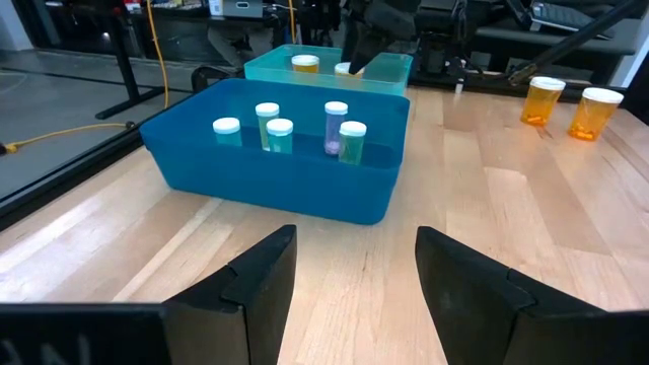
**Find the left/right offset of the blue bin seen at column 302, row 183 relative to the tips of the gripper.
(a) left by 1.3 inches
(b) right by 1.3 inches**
a

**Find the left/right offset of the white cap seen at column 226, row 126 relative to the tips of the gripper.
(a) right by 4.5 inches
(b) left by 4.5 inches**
b

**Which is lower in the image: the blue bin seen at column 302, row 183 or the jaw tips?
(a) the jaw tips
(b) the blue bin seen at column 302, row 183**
a

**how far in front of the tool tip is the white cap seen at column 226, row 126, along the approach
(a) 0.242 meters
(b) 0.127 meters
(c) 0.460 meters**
a

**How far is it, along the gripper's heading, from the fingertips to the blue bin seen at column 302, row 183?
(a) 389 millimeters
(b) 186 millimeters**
b

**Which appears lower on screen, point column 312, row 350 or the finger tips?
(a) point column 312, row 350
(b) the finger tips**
a

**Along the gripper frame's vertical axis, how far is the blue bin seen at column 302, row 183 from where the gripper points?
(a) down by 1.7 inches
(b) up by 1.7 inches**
a

